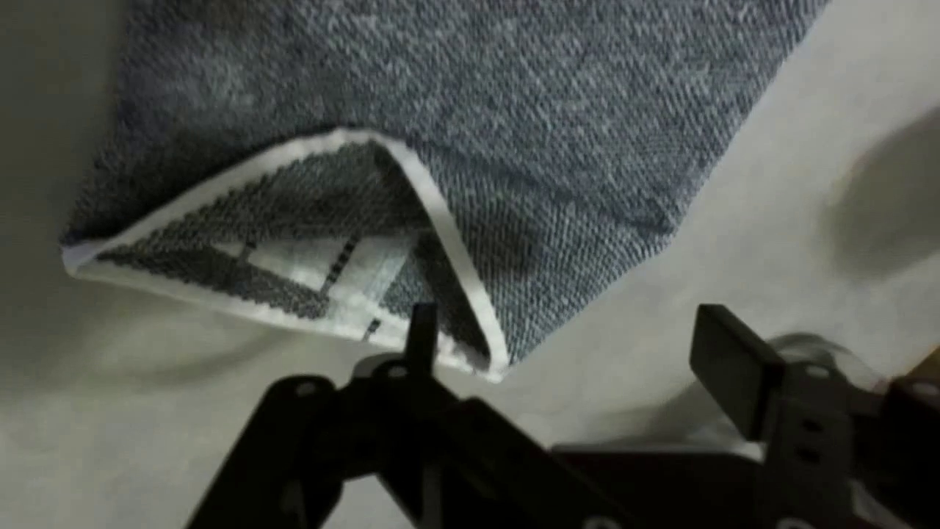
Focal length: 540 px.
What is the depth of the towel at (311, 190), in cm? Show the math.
Real span ≈ 25.4 cm
Endpoints: (79, 190), (697, 190)
Apparent span = 697 − 79 = 618 px
Depth = focal length × real span / apparent span = 540 × 25.4 / 618 = 22.2 cm
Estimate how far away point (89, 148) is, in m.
0.22
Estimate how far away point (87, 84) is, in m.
0.21
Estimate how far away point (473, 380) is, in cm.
32.5
